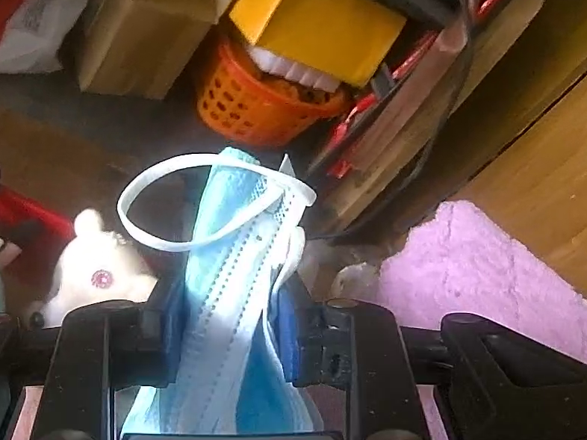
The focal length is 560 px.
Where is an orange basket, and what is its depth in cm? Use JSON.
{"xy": [253, 110], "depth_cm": 76.2}
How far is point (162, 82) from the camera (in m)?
0.751
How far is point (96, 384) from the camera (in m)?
0.073
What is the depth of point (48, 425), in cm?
6.4
